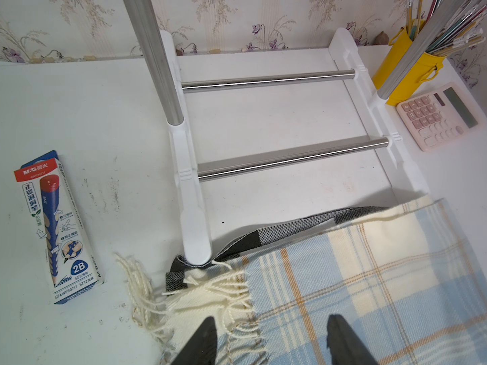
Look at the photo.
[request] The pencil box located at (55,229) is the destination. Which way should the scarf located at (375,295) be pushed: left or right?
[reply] left
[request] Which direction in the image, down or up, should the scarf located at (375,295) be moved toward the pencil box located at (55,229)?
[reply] up
